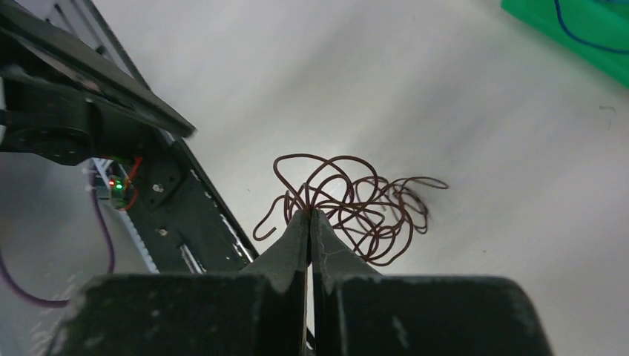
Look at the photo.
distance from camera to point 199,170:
15.0 in
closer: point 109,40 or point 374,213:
Point 374,213
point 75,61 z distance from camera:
3.7 in
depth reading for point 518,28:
10.2 in
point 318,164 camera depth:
12.6 in
